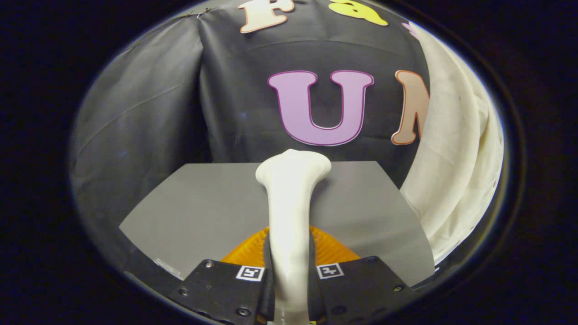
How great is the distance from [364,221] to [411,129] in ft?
1.513

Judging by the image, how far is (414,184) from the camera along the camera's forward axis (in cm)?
17.8

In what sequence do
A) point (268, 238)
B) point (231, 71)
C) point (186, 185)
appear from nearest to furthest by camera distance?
point (268, 238)
point (186, 185)
point (231, 71)

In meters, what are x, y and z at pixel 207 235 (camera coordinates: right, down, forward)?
(-0.109, 0.110, 0.155)

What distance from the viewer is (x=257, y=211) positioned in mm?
199

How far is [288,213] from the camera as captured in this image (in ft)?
0.408

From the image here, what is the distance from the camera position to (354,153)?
504 millimetres

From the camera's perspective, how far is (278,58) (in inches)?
14.04

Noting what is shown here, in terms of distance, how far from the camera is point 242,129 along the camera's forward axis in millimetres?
492

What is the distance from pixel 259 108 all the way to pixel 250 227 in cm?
42.1

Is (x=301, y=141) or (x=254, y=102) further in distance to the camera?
(x=301, y=141)

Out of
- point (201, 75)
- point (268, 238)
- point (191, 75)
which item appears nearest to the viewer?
point (268, 238)

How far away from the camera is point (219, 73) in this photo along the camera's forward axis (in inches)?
14.56

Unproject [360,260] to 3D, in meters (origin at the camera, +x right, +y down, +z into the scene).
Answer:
(0.043, 0.067, 0.063)

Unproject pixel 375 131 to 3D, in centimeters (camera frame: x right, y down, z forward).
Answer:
(29.5, -12.5, 44.4)

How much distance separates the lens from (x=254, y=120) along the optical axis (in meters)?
0.481

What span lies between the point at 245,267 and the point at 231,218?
14.0cm

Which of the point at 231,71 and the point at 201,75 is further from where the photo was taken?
the point at 231,71

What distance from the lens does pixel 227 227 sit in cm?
17.0

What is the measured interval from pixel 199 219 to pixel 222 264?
159mm

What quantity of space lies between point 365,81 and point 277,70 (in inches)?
11.00

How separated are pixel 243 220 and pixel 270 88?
1.422 feet

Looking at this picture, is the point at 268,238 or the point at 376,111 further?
the point at 376,111
